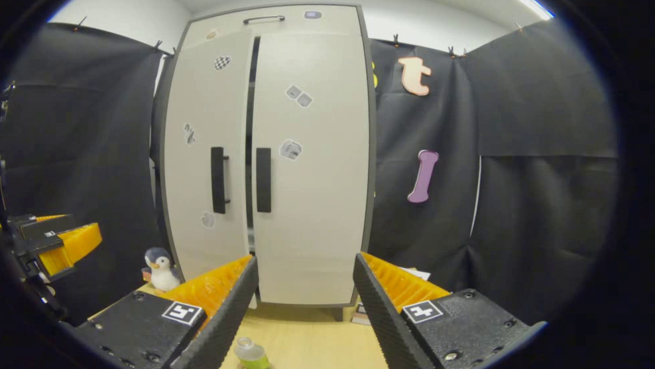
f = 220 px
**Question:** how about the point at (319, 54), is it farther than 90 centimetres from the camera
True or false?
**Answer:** False.

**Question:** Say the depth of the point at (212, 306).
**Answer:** The point at (212, 306) sits about 8 centimetres away.

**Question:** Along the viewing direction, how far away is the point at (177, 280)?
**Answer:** Looks like 53 centimetres.

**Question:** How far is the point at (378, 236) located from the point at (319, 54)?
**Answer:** Roughly 97 centimetres in a straight line.

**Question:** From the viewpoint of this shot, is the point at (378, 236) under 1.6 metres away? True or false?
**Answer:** True.

